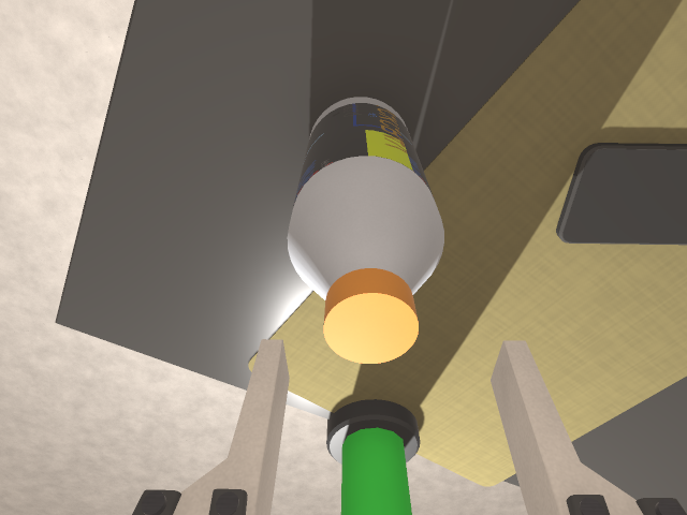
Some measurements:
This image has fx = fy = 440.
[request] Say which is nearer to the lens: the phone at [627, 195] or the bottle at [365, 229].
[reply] bottle
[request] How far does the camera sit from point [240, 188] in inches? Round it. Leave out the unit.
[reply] 12
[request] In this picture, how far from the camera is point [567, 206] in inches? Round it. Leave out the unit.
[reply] 11
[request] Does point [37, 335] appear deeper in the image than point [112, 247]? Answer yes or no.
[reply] Yes
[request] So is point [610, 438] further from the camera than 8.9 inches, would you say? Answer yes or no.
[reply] Yes
